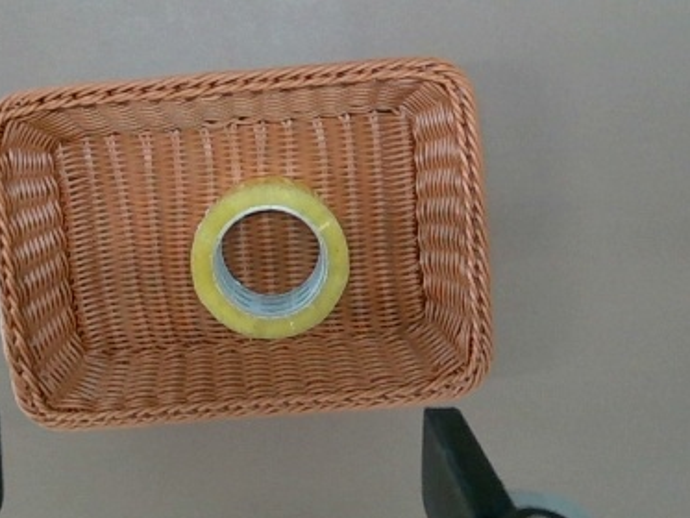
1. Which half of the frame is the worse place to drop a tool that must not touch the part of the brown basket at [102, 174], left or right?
Left.
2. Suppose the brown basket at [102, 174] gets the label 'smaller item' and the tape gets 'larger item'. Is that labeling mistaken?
Yes.
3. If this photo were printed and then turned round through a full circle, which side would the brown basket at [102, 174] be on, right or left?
Left.
